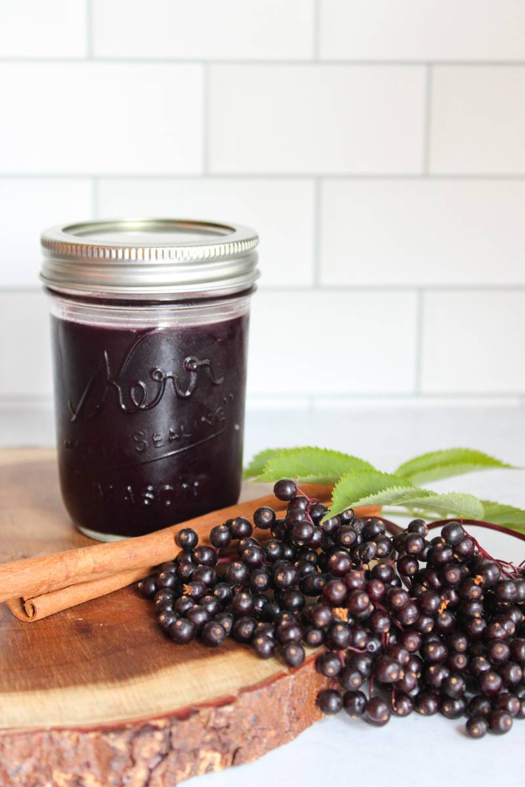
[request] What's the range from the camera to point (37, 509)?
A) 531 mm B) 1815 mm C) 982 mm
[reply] A) 531 mm
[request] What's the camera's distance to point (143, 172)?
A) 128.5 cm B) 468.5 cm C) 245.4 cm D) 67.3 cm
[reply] D) 67.3 cm
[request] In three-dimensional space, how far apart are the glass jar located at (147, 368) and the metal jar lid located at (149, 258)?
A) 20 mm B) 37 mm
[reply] B) 37 mm
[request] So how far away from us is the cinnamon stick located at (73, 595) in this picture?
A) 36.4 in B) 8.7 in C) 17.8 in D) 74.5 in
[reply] C) 17.8 in
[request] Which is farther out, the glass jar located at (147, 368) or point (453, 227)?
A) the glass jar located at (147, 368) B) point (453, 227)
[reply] B) point (453, 227)
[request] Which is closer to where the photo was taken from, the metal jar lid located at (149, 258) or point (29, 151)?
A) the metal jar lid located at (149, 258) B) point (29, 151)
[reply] A) the metal jar lid located at (149, 258)
